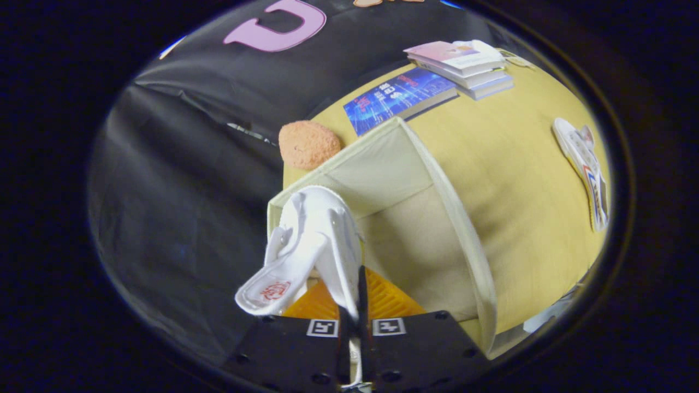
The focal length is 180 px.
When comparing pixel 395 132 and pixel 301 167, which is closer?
pixel 395 132

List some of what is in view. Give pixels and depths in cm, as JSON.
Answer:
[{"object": "storage box", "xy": [415, 218], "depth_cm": 28.1}]

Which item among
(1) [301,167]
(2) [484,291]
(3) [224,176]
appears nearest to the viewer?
(2) [484,291]

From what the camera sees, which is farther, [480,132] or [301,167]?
[301,167]

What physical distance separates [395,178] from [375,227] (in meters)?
0.125

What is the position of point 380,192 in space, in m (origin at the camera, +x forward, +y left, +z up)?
(0.260, -0.039, 0.018)

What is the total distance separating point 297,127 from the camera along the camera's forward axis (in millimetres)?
417

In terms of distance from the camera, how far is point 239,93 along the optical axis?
0.484 metres

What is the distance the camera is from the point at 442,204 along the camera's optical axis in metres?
0.261

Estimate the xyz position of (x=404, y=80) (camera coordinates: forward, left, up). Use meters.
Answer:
(0.355, -0.134, 0.376)

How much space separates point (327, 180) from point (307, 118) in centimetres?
67.6

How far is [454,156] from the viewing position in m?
0.276

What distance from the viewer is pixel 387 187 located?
250mm

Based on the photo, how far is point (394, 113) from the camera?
337 mm

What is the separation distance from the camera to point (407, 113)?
0.334 m

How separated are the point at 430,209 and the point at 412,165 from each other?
0.103m

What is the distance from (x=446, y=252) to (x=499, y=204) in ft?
0.396

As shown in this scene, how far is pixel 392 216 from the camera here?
306mm
